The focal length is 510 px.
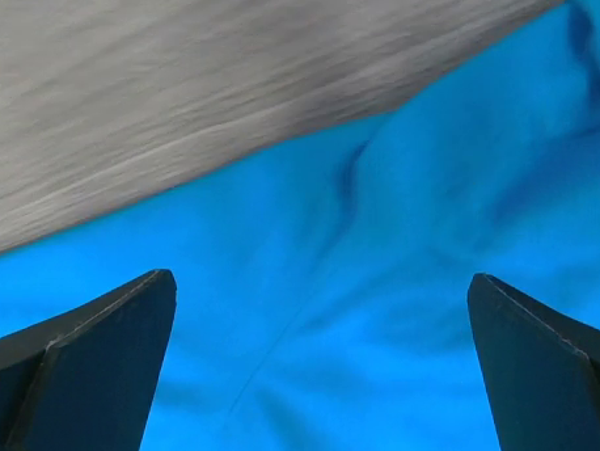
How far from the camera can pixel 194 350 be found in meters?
0.230

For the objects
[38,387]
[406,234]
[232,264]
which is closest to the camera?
[38,387]

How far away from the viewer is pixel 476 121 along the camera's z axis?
0.168 metres

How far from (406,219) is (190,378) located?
124 millimetres

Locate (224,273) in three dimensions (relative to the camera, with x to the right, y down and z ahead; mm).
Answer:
(-31, 20, 214)

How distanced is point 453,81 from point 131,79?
0.120 meters

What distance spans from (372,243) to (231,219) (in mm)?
57

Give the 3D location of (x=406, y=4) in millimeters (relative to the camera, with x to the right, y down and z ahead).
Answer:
(35, -73, 167)

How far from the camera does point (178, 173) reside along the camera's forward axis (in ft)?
0.680

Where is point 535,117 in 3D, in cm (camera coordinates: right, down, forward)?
(7.7, -3.5, 16.3)

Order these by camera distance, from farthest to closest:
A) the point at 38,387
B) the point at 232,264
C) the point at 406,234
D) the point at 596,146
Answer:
the point at 232,264
the point at 406,234
the point at 596,146
the point at 38,387

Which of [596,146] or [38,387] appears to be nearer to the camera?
[38,387]

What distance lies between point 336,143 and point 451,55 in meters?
0.049

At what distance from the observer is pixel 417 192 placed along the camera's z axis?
7.20 inches

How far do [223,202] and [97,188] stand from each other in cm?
5.7

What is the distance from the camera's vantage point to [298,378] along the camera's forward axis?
0.221 m

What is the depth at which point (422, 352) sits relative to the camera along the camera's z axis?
0.202m

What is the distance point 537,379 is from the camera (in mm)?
99

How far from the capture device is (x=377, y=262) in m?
0.195

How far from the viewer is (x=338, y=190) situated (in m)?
0.191

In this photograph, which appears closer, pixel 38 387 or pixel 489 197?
pixel 38 387

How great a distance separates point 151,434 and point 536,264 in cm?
19.4

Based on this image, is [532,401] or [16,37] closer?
[532,401]
